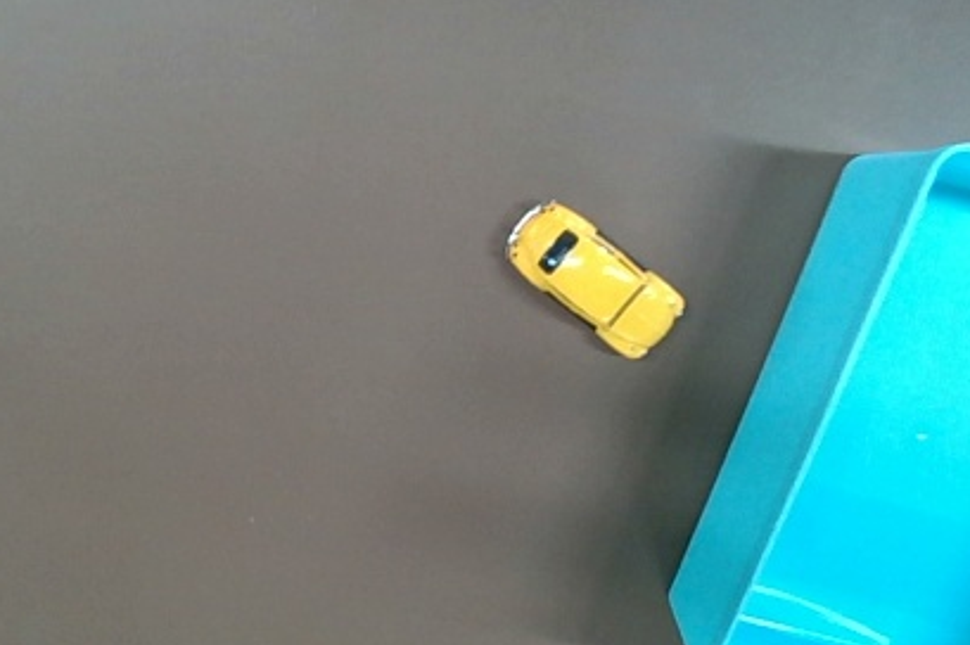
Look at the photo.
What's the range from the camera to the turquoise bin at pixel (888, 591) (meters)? 0.585 m
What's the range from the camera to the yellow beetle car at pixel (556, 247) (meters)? 0.510 m
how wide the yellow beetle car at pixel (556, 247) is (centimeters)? 4.3 cm
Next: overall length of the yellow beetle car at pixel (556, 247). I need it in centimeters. 10.5 cm
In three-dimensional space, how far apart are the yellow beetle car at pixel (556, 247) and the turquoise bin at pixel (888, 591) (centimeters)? 32.2 cm
